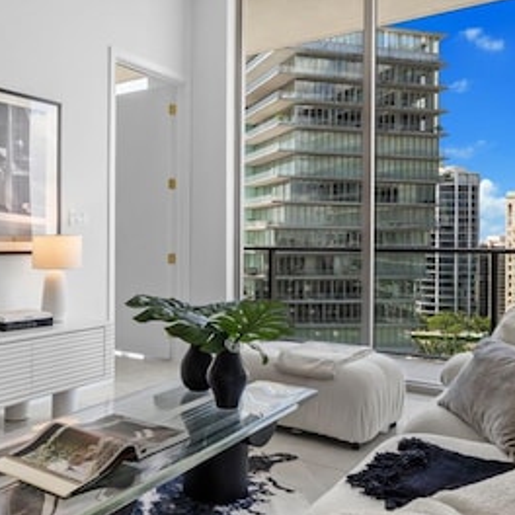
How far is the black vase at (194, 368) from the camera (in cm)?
250.8
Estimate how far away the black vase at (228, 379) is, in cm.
219.9
